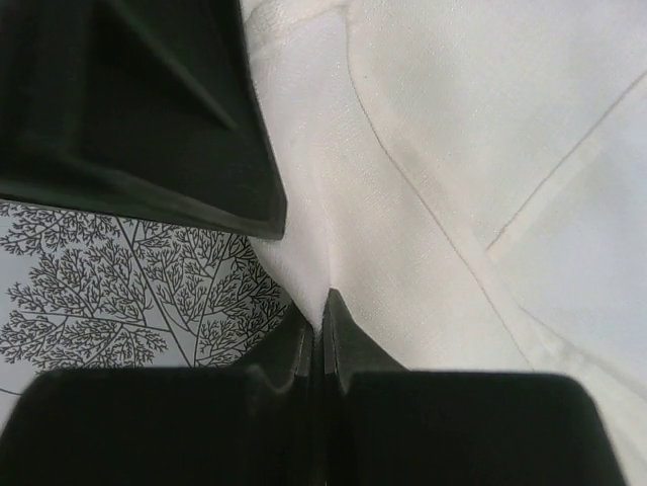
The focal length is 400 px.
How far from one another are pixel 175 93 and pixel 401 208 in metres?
0.10

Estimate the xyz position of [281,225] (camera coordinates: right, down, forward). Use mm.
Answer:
(-12, -6, 115)

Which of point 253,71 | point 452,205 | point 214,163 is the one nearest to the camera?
point 214,163

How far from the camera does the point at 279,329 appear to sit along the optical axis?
0.10 meters

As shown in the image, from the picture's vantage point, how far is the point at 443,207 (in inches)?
6.30

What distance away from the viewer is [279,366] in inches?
3.09

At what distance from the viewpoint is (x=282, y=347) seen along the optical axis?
0.294 feet

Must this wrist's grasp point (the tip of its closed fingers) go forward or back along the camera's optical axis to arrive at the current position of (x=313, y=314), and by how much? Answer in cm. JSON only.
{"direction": "back", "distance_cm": 3.5}

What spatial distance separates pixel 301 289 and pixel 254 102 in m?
0.06

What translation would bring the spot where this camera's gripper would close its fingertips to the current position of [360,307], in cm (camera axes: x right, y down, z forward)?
(1.6, 0.5, 1.1)

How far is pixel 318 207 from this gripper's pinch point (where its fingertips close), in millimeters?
34

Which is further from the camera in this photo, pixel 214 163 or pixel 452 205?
pixel 452 205

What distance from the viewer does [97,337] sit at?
0.483 feet

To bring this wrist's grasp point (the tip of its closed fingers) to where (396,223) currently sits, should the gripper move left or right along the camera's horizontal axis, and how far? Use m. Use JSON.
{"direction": "right", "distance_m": 0.030}

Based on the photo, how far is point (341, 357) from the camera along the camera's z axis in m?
0.08

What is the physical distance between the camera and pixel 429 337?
165 mm

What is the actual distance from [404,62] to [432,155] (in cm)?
3.7

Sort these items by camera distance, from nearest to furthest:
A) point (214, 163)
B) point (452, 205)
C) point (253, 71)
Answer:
1. point (214, 163)
2. point (253, 71)
3. point (452, 205)

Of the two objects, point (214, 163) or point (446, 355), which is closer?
point (214, 163)

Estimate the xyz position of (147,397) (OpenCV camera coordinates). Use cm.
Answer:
(-1.5, 1.2, 3.3)

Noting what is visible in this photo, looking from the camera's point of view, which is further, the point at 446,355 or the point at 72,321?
the point at 446,355

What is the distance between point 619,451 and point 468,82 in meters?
0.18

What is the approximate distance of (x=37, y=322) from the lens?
0.471 ft

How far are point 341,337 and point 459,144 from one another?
103 mm

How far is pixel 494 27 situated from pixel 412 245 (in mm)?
94

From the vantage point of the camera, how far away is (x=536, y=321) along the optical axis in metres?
0.17

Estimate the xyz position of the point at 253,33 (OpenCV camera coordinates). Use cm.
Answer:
(-2.4, -7.2, 13.4)
